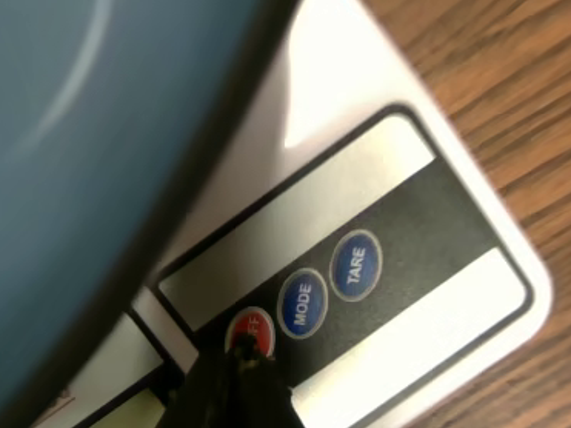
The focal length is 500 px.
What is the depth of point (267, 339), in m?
0.111
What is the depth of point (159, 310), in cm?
11.1
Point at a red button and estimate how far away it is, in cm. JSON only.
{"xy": [251, 322], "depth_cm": 11.1}
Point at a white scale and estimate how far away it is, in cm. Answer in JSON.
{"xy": [350, 253], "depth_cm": 10.9}
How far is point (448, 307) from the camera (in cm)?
11.0
